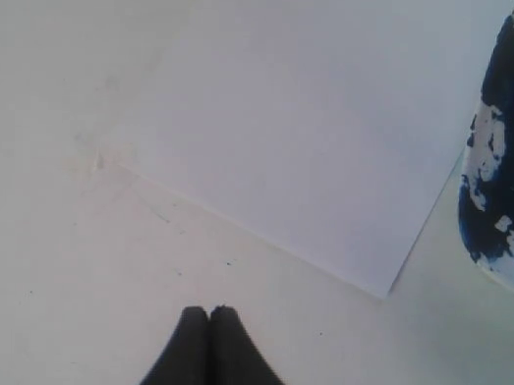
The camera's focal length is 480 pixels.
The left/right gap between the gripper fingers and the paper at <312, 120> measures 70 millimeters to the right.
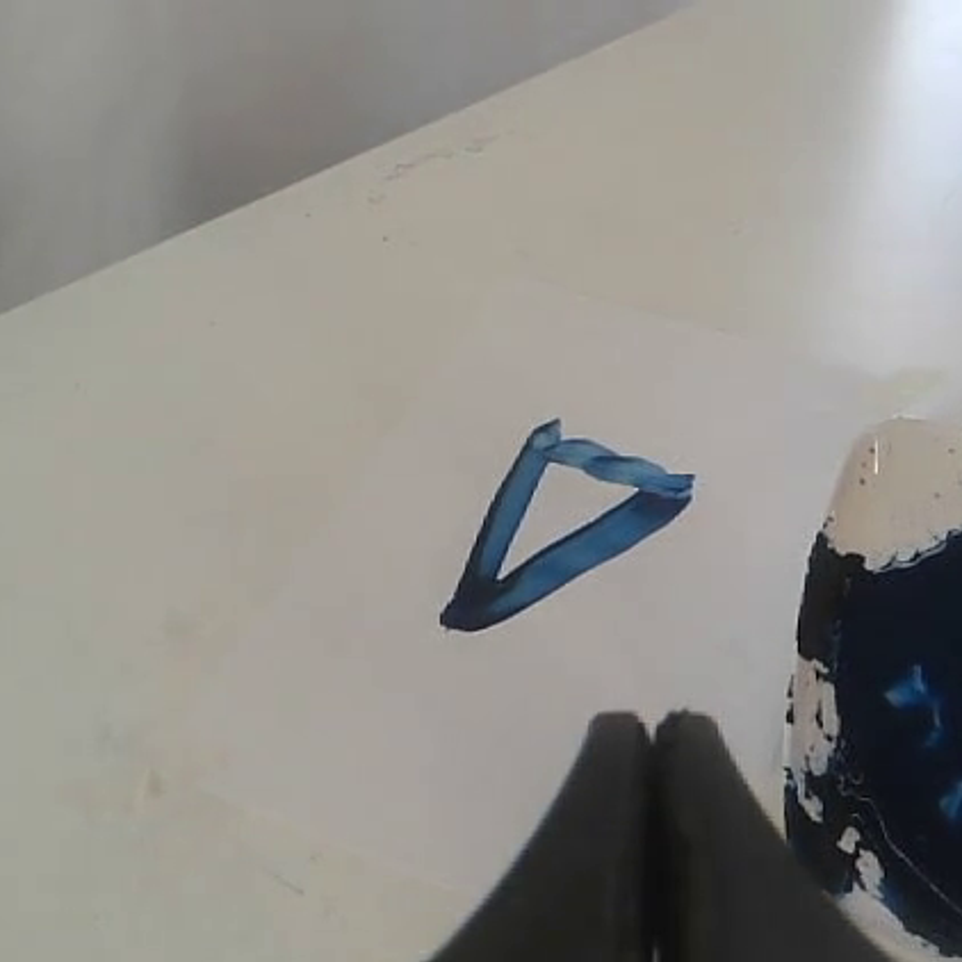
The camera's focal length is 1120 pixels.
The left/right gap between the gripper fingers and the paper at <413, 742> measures 84 millimeters to the left.
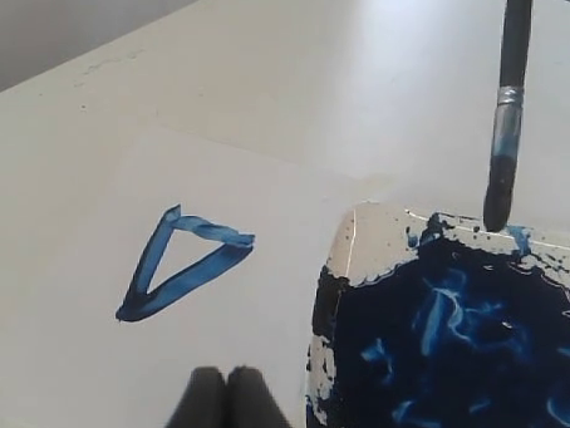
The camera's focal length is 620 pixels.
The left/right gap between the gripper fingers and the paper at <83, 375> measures 92 millimeters to the left.
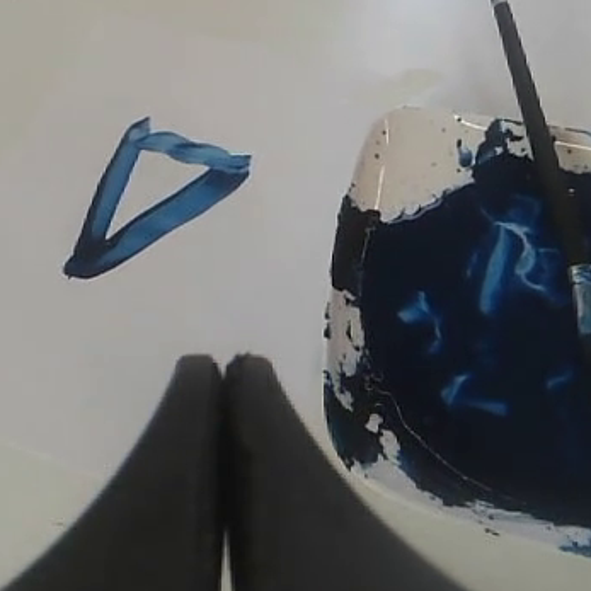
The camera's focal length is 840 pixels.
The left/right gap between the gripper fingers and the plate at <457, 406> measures 114 millimeters to the right.
